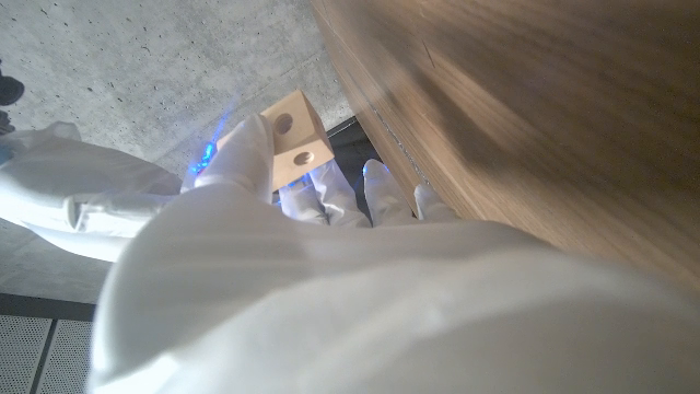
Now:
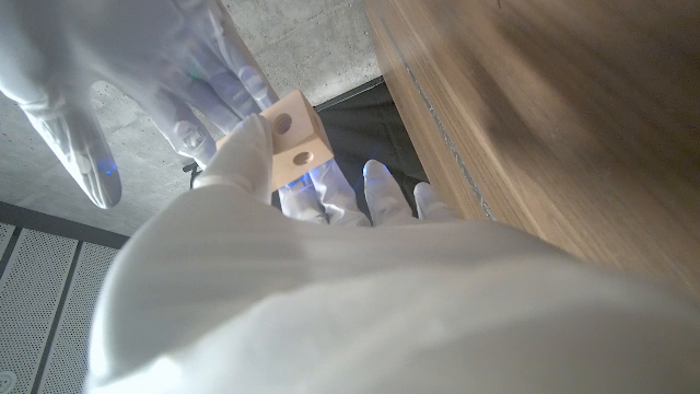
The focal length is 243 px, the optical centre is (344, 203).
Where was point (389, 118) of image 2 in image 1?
[367, 154]
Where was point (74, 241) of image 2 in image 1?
[48, 320]
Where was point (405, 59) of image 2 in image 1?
[371, 102]
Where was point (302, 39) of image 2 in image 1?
[277, 93]
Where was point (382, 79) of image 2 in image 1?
[355, 119]
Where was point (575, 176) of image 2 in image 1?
[518, 196]
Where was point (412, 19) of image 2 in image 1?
[371, 71]
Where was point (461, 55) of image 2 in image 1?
[414, 100]
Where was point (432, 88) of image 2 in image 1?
[397, 126]
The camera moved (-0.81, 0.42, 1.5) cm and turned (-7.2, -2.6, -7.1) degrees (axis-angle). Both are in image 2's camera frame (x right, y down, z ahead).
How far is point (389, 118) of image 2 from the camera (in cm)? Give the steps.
Match in image 1: (367, 154)
Lens distortion: small, but non-square pixels can throw off triangulation
Depth by eye ≈ 72.7 cm
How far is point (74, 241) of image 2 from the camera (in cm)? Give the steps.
Match in image 1: (48, 320)
Lens distortion: small, but non-square pixels can throw off triangulation
Depth by eye ≈ 109.3 cm
